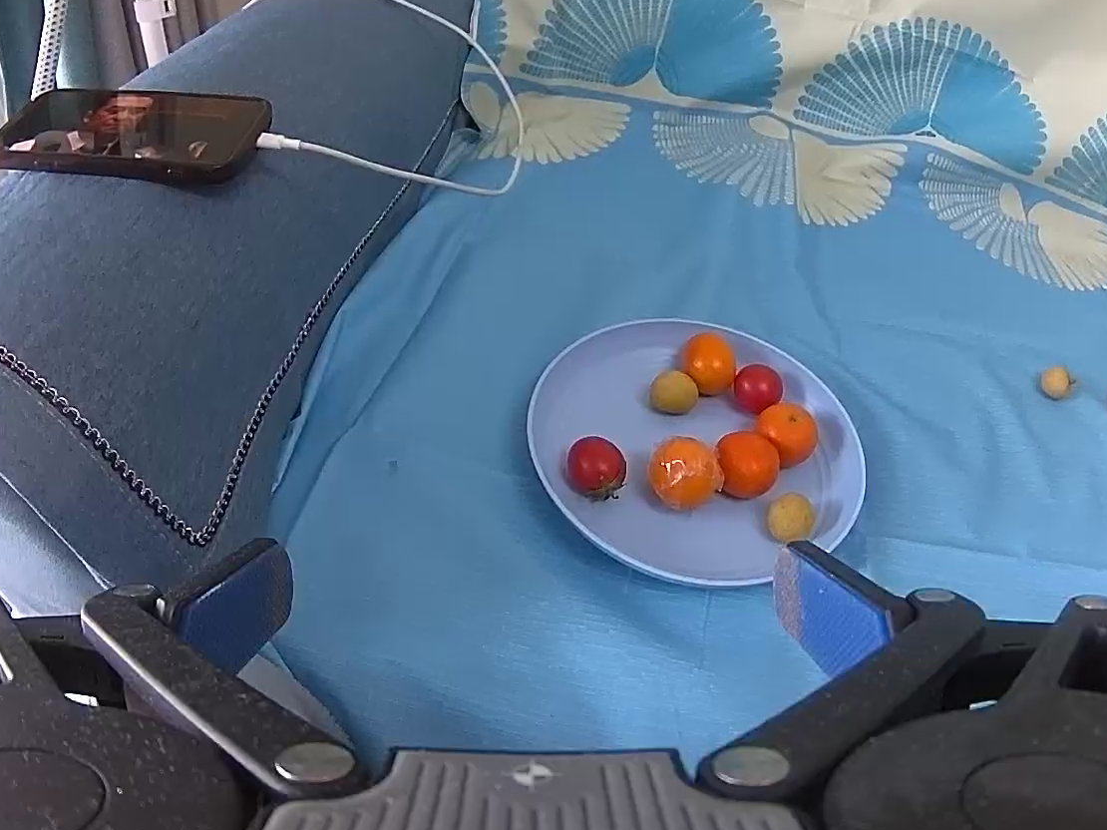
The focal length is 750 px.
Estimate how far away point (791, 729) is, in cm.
6.5
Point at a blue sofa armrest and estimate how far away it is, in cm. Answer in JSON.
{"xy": [85, 378], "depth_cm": 26.2}
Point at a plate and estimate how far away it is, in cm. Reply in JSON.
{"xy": [594, 387], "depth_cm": 44.7}
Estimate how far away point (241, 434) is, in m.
0.358
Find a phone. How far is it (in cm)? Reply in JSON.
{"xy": [68, 131], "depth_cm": 33.0}
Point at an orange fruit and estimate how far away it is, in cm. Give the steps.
Position in the image: (749, 464)
Edge pixels: (744, 431), (754, 495)
Size in the image = √((754 − 744)² + (495 − 431)²) = 65 px
Actual size ≈ 3.6 cm
Distance = focal length × actual size / size in the image = 750 × 3.6 / 65 = 41.5 cm
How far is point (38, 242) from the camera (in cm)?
28.4
